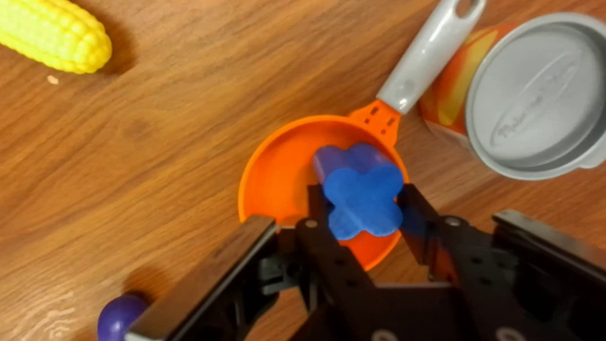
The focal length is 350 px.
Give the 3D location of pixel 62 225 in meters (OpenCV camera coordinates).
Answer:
(-0.160, 0.035, 0.231)

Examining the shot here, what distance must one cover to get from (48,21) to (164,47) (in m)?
0.053

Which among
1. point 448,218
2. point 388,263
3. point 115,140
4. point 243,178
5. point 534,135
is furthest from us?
point 388,263

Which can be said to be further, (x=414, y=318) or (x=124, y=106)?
(x=124, y=106)

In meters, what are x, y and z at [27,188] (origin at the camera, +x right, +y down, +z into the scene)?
(-0.176, 0.011, 0.222)

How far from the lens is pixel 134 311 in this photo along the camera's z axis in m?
0.225

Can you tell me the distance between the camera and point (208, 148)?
0.711 feet

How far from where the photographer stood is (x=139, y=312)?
228 mm

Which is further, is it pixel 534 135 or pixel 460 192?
pixel 460 192

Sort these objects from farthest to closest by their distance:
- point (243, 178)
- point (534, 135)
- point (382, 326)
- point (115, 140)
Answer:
point (115, 140) → point (243, 178) → point (534, 135) → point (382, 326)

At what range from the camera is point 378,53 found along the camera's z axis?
201 mm

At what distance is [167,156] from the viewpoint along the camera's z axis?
0.217m

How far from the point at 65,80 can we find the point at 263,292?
177mm

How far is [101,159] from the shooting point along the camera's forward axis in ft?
0.712

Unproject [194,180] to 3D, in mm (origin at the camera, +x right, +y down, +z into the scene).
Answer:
(-71, 6, 223)

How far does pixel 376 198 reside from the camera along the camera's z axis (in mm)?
159

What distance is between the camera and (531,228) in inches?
4.70

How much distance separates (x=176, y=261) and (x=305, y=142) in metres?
0.125

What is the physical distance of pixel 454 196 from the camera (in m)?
0.231

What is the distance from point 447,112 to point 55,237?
255mm

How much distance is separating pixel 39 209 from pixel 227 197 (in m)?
0.122

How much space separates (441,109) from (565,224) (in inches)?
5.72
